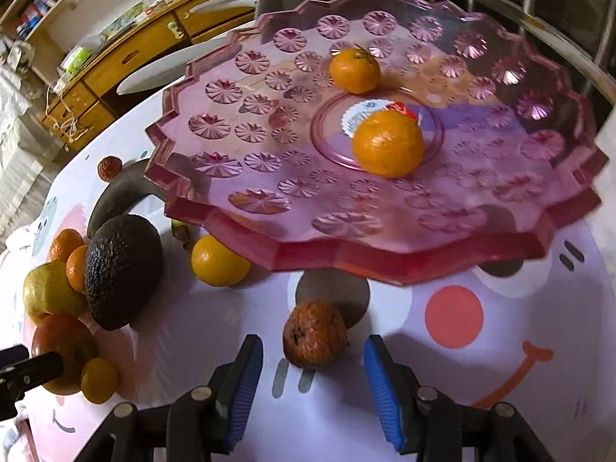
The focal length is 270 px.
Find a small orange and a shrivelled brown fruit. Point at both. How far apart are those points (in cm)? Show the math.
Small orange: pixel (355, 71), depth ~ 16.0 cm
Shrivelled brown fruit: pixel (313, 332), depth ~ 11.3 cm
Difference across the image ~ 17.5 cm
Depth difference = 16.0 - 11.3 = 4.7 cm
Distance = sqrt(difference across the image**2 + depth difference**2) = sqrt(17.5**2 + 4.7**2) = 18.1 cm
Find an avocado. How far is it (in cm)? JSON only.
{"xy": [125, 254], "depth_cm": 13.6}
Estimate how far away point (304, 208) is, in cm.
11.8
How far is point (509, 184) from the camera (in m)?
0.096
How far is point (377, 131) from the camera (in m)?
0.126
